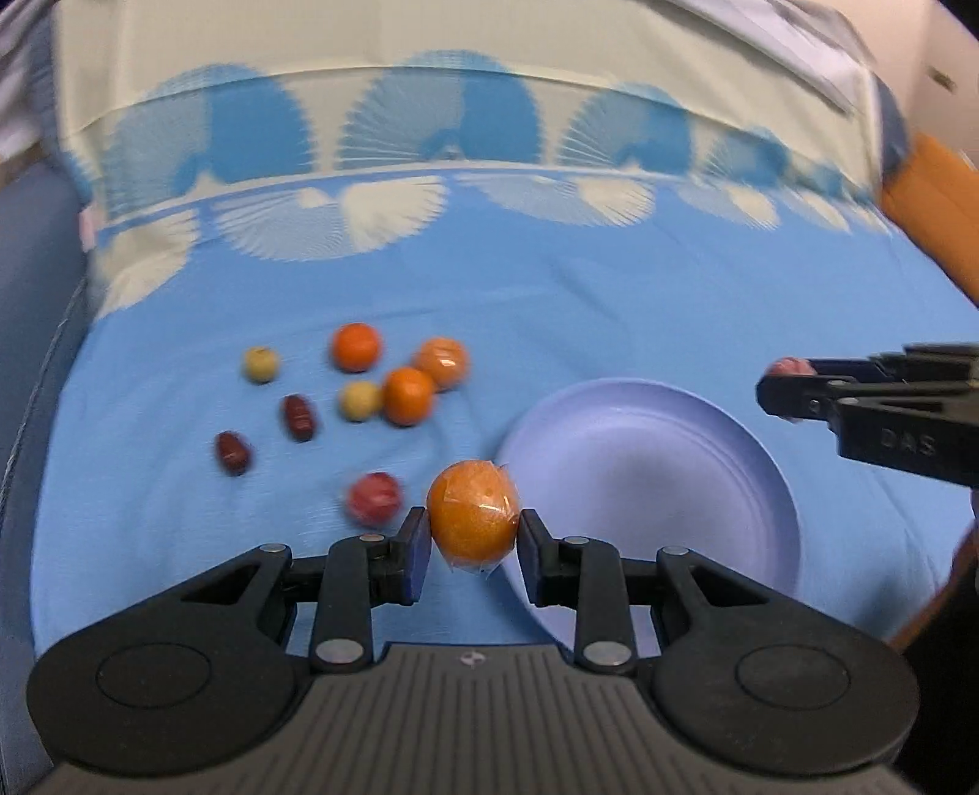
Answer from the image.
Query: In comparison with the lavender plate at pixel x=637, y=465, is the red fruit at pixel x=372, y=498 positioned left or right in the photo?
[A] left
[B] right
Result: A
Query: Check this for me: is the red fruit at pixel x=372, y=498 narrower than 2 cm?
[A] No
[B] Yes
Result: A
